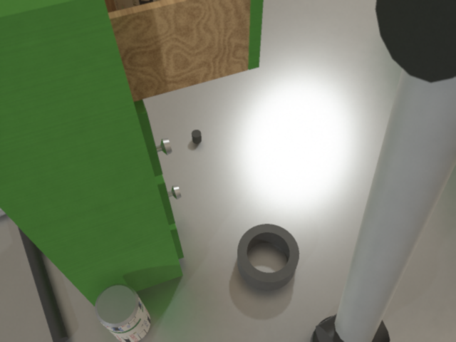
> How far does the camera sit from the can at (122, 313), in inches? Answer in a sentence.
The can at (122, 313) sits about 26 inches away.
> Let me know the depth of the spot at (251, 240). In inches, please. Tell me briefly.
Approximately 32 inches.
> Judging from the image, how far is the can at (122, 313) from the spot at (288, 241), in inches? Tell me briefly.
About 12 inches apart.
